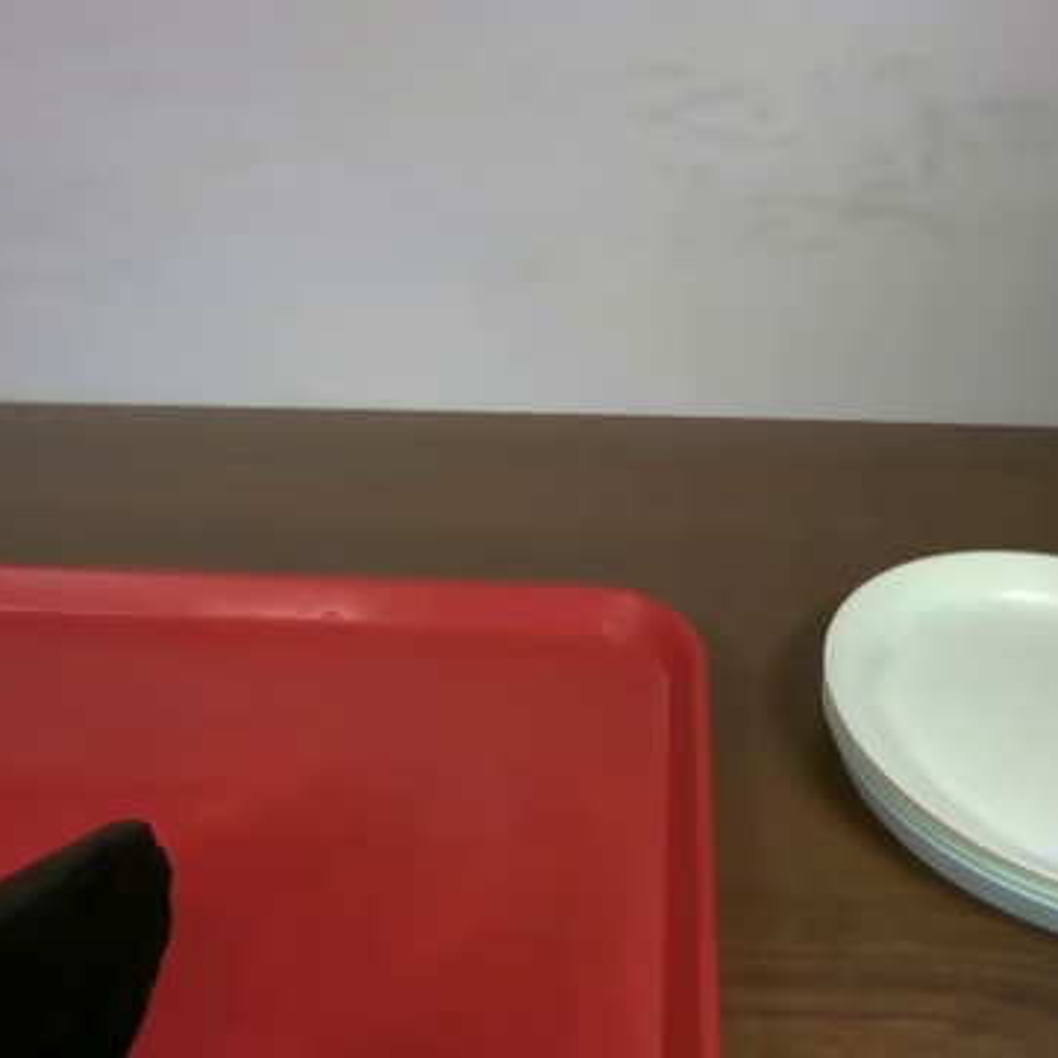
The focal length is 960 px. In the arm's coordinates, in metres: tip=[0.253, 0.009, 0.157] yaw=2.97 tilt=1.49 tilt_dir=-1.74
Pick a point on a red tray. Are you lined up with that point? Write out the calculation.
Red tray: pixel (407, 753)
Going straight down, the gripper lands: below the picture
Offset right in the picture ≈ -0.077 m
Offset up in the picture ≈ 0.195 m
Picture right, in the arm's axes = (cos(yaw), sin(yaw)) = (cos(2.97), sin(2.97)) = (-0.985, 0.171)
Picture up, in the arm's axes = (-sin(yaw), cos(yaw)) = (-0.171, -0.985)
Move = offset right · picture right + offset up · picture up = -0.077 · (-0.985, 0.171) + 0.195 · (-0.171, -0.985) = (0.042, -0.205) m
Goal = tip + move = (0.253, 0.009) + (0.042, -0.205) = (0.295, -0.196) m
Length of the move = √(0.042² + (-0.205)²) = 0.209 m
Lined up (within 0.02 m)? 0.209 ≥ 0.02, so no
